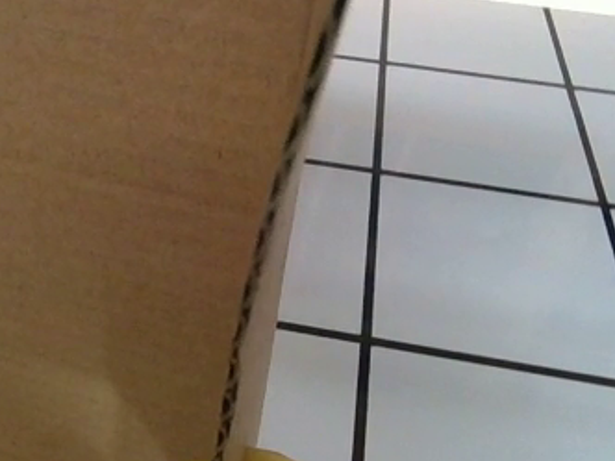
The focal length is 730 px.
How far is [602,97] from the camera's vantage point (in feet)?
1.349

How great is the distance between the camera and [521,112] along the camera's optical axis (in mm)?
392

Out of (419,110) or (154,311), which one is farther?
(419,110)

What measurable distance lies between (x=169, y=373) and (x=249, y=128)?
0.052m

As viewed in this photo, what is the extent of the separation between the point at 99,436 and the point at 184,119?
78 millimetres

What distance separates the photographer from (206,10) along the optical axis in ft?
0.261

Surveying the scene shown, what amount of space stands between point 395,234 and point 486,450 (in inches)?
3.96

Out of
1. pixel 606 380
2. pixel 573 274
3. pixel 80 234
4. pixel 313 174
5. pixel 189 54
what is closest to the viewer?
pixel 189 54

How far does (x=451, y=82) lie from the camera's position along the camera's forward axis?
40.6 cm

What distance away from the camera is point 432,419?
245mm

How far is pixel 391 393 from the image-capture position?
0.823 feet

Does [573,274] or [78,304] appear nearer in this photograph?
[78,304]

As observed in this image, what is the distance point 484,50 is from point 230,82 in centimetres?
37.8

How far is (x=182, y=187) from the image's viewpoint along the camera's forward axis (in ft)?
0.313

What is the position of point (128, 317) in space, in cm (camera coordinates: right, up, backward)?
(-2.9, -1.4, -11.5)

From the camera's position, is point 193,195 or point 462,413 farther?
point 462,413

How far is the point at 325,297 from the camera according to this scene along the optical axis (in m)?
0.280

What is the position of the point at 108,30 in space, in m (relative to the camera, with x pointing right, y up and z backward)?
(-0.023, 0.024, -0.084)

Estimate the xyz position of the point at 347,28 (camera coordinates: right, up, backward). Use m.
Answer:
(0.023, 0.119, -0.440)

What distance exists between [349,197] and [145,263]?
224 mm

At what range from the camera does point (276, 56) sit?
81mm

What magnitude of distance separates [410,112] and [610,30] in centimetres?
17.0

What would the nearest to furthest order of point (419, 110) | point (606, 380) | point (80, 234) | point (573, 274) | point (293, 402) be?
point (80, 234) < point (293, 402) < point (606, 380) < point (573, 274) < point (419, 110)
